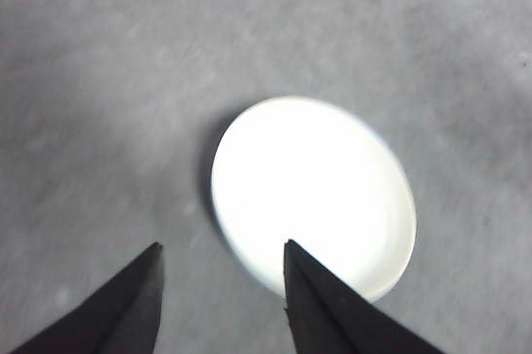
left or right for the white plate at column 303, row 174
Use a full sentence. To center on the white plate, the arm must translate right.
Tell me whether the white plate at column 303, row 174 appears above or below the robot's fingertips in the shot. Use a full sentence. In the shot, the white plate at column 303, row 174 is above the robot's fingertips.
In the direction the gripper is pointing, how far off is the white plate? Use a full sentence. The white plate lies ahead of the gripper tips, along the gripper axis, by 302 mm.
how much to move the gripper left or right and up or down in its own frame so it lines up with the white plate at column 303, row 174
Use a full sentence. The in-plane displacement from the gripper axis to the white plate at column 303, row 174 amounts to 77 mm to the right and 109 mm down.
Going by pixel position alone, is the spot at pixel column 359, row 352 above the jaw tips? No.
